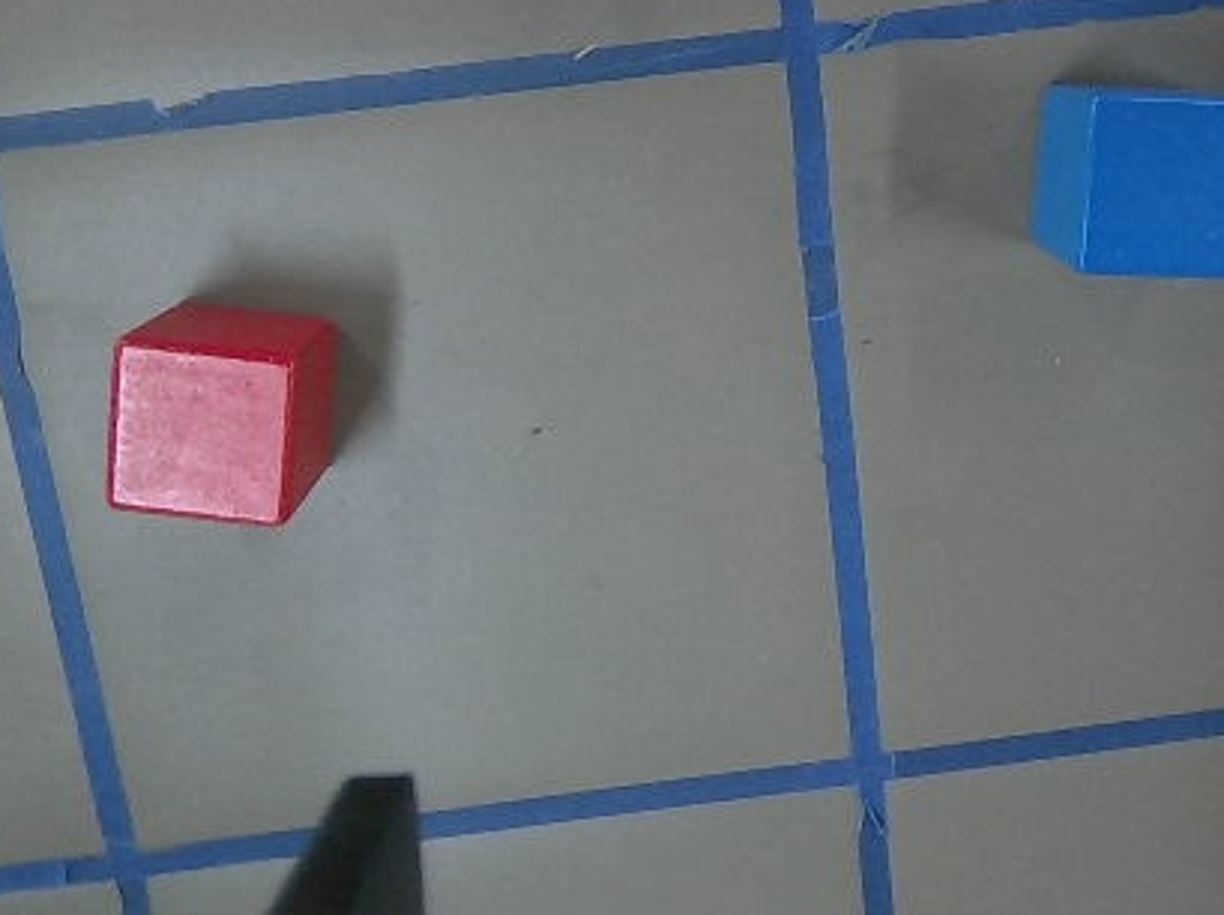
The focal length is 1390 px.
direction to move the red block at (222, 387) to reach the blue block at (1147, 174), left or right: right
Sliding the red block at (222, 387) over to the blue block at (1147, 174) would move it in the image in this vertical direction: up.
